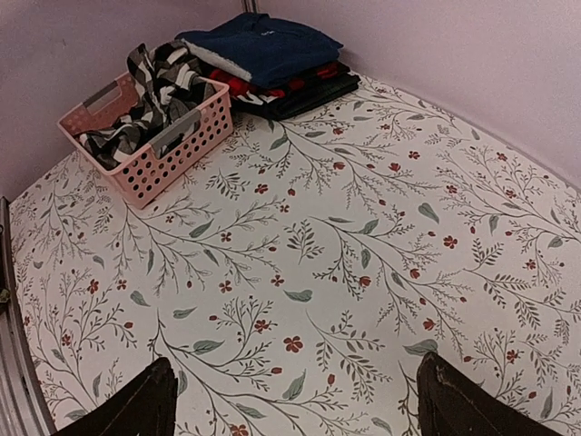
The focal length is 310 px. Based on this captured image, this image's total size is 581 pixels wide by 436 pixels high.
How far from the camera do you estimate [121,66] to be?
534mm

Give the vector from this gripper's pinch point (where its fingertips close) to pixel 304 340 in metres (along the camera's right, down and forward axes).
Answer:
(0.010, 0.061, 0.175)

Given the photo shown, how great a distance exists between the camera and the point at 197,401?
9.41 inches

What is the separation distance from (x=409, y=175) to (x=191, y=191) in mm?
288

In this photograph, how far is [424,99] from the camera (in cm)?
50.2

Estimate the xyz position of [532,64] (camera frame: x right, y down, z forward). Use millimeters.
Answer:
(341, -214, 309)

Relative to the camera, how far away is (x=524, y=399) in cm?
19.8

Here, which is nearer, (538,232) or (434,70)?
(538,232)

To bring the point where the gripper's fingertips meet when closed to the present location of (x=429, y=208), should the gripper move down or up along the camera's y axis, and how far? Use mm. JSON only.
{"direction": "up", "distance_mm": 62}

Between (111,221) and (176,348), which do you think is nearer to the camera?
(176,348)

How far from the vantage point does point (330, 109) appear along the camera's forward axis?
1.571 feet

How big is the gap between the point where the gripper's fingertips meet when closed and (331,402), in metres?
0.178

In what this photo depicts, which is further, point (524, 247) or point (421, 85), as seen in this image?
point (421, 85)

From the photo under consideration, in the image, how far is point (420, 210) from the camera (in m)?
0.342

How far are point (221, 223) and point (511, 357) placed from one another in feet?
1.149

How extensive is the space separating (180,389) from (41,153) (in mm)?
568

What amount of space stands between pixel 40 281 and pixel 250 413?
13.64 inches

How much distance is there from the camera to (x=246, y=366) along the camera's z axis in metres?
0.258

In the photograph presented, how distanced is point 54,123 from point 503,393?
0.817 meters

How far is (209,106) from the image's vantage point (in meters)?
0.396

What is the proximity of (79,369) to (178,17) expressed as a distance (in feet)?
2.239

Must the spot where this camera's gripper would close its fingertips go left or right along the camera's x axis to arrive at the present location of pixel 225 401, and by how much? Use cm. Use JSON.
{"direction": "left", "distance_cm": 6.1}

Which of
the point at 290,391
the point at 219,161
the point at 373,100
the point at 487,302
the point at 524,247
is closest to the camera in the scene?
the point at 290,391

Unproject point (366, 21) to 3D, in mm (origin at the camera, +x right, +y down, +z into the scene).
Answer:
(136, -357, 479)

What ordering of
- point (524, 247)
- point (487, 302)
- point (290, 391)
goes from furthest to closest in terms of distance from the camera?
point (524, 247) → point (487, 302) → point (290, 391)

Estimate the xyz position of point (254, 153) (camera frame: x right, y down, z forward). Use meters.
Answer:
(-0.053, -0.088, 0.431)

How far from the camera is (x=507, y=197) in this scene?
1.112 feet
